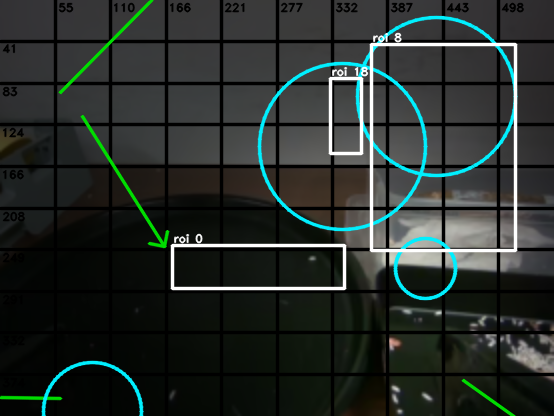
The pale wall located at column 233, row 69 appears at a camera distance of 0.560 m.
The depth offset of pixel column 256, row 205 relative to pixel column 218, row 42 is -0.072 m.
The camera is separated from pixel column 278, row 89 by 0.571 m.
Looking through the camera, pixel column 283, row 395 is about 0.261 m away.
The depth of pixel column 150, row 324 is 0.320 m.
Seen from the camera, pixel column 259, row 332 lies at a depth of 0.311 m.
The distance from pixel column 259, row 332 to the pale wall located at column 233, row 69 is 0.401 m.
